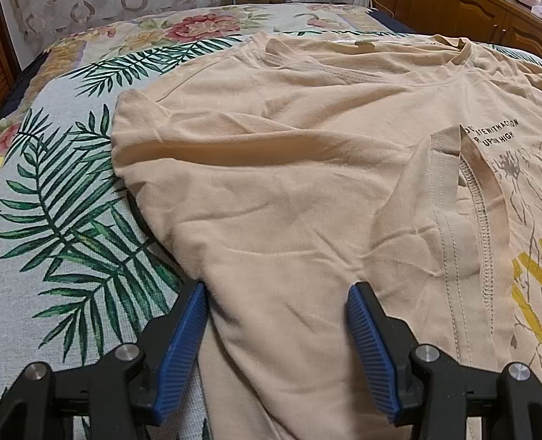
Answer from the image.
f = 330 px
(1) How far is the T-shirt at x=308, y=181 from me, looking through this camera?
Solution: 15.6 cm
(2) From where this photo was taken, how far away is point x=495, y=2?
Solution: 98.9 cm
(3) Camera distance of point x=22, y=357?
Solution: 10.4 cm
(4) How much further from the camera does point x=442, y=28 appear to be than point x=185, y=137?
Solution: 122.9 cm
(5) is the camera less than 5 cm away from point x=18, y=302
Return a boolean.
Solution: false
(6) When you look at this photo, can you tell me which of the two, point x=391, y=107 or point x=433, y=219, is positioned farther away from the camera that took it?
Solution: point x=391, y=107
